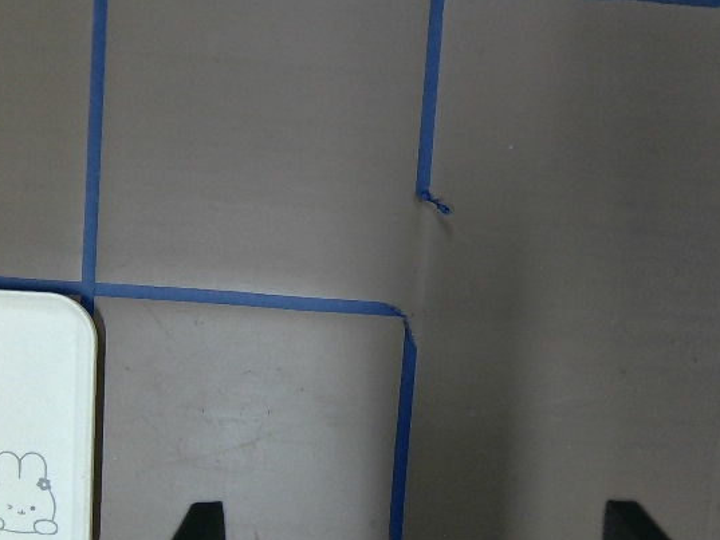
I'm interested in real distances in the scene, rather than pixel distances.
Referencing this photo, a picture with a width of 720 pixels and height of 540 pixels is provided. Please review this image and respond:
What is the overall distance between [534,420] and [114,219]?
1.135 feet

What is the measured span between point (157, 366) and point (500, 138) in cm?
30.5

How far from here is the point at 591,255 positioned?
1.501ft

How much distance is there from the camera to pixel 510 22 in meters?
0.453

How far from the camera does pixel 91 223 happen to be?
46.3 centimetres

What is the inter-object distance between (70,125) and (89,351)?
0.545ft

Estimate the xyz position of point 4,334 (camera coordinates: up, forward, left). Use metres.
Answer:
(-0.048, 0.465, 0.264)

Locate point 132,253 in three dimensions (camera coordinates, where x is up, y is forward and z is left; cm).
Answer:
(1.2, 46.3, 16.8)

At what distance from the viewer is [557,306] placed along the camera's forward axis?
45.9 centimetres

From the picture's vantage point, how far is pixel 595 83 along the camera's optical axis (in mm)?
453

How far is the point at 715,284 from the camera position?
457mm

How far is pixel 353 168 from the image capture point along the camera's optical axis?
18.02 inches

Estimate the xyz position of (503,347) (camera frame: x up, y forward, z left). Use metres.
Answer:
(-0.058, 0.461, -0.107)

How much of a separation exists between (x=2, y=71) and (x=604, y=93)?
0.437 m

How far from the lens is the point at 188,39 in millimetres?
456

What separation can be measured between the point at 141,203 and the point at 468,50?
0.863ft

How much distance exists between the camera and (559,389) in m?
0.462

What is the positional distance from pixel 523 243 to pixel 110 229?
0.999ft
